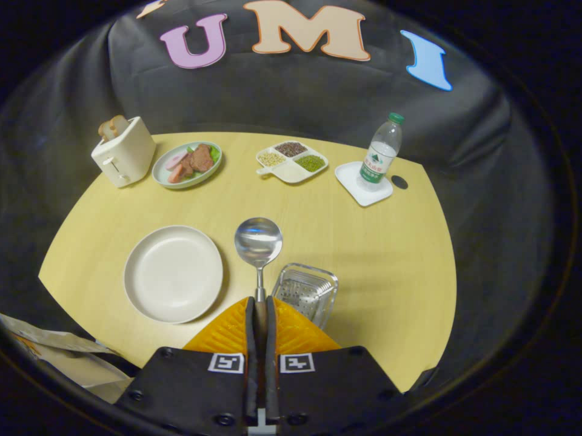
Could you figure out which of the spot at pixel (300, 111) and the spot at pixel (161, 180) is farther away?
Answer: The spot at pixel (300, 111)
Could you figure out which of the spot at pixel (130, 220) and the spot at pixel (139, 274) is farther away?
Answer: The spot at pixel (130, 220)
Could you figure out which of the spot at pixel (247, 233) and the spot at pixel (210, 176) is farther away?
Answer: The spot at pixel (210, 176)
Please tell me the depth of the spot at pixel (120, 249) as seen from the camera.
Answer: 330 mm
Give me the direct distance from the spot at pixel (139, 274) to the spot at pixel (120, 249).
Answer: 112 mm
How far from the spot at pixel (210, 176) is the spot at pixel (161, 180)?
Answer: 152 mm
